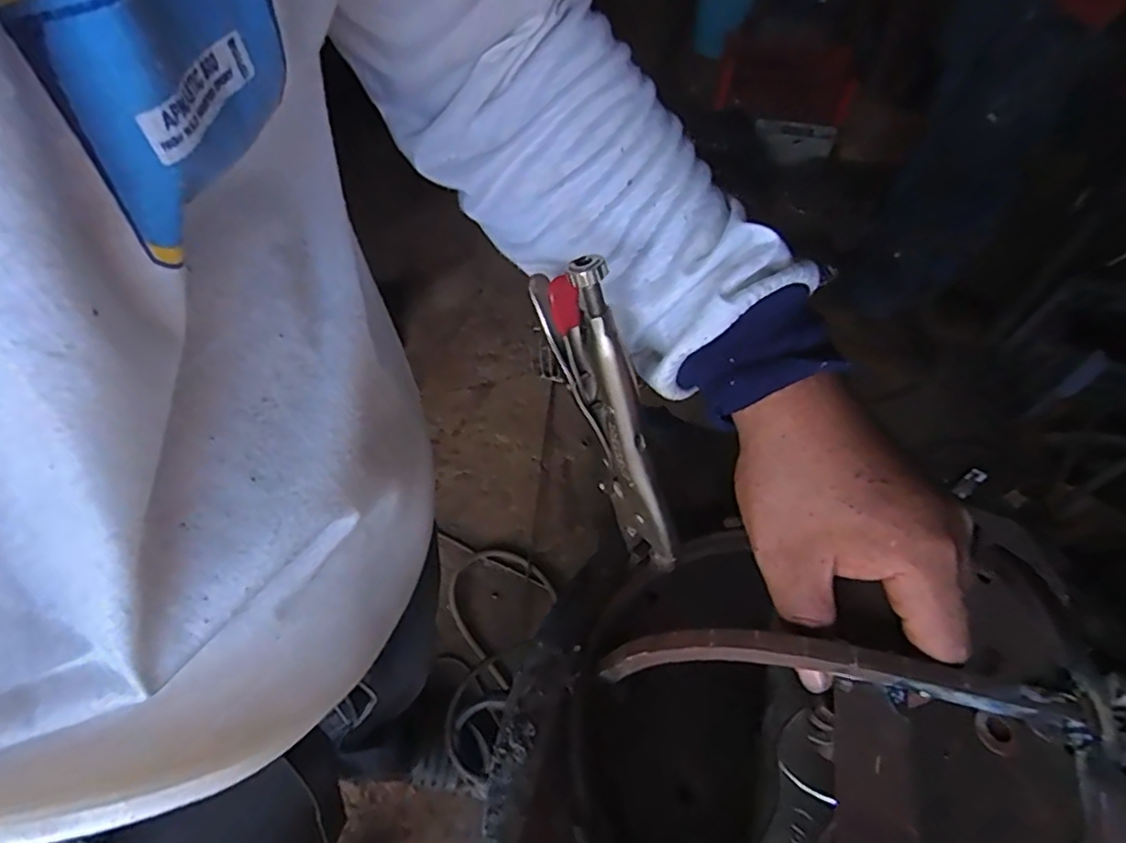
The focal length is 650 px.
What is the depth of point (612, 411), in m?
0.301
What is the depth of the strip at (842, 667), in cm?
26.3
